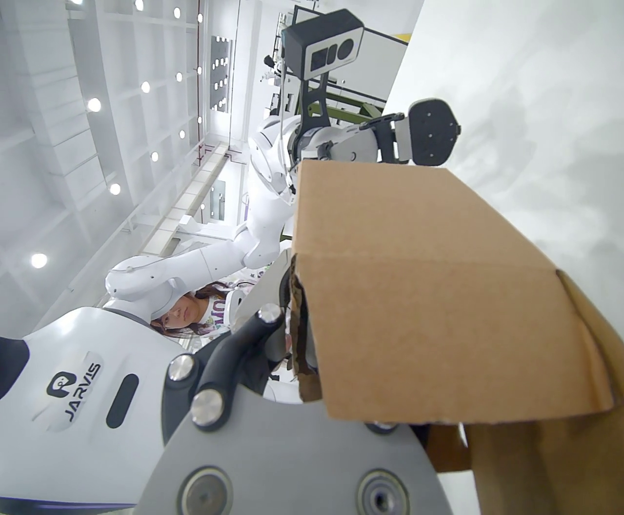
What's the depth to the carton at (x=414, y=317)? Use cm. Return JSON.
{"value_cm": 5.7}

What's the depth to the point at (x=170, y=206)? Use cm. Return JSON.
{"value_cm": 551.3}

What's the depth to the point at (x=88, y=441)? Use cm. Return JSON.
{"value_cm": 25.7}

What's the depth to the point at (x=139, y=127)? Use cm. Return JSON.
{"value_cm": 431.1}

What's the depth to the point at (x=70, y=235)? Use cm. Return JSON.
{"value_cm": 365.3}

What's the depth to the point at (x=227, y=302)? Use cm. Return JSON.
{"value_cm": 92.5}

